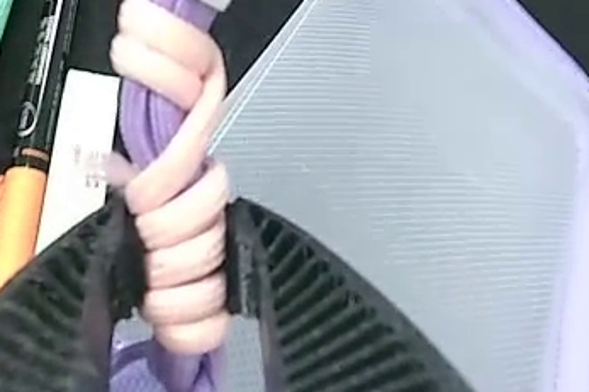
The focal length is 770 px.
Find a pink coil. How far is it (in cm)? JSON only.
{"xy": [158, 53], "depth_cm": 11.4}
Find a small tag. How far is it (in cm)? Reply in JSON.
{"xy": [75, 189], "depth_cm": 21.9}
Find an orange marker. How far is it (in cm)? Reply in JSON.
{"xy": [16, 202], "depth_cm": 20.6}
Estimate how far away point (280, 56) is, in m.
0.27
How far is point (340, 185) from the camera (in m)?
0.25
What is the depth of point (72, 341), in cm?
9.0
